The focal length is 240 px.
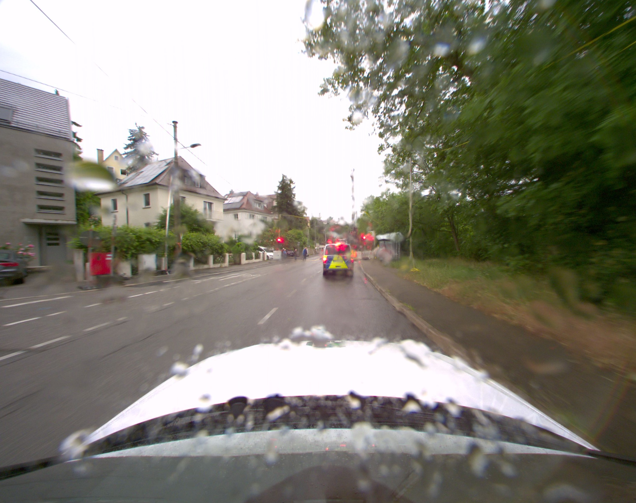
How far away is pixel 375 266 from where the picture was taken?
19316 mm

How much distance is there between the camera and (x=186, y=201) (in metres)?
27.0

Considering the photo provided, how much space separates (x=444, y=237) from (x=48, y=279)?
28.1 m

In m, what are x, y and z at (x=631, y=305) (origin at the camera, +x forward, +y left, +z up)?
(3.71, -4.82, -0.85)

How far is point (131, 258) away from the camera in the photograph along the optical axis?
1228 centimetres

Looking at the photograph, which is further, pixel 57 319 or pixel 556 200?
pixel 57 319

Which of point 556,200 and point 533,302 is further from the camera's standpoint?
point 533,302

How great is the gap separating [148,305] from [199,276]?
23.3 ft

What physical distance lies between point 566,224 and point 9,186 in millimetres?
24068

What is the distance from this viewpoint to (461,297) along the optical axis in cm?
603

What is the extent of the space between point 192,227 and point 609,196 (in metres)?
24.1

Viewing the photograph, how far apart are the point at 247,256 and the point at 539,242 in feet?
80.2

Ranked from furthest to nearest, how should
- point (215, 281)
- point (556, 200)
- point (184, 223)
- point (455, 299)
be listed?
point (184, 223) → point (215, 281) → point (455, 299) → point (556, 200)

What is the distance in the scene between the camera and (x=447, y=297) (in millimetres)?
6302

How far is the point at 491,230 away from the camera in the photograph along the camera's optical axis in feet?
24.2

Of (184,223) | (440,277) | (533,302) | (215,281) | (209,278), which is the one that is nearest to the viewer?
(533,302)

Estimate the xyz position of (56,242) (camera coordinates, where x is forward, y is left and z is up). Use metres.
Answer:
(14.92, 16.66, 0.45)

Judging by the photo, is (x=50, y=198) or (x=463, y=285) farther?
(x=50, y=198)

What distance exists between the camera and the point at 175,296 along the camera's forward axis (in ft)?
25.2

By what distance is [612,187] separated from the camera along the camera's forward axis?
387cm

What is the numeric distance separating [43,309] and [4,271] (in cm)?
611

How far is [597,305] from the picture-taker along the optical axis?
4.27 meters

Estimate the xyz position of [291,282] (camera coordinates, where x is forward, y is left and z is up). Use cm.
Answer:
(1097, 142, -148)
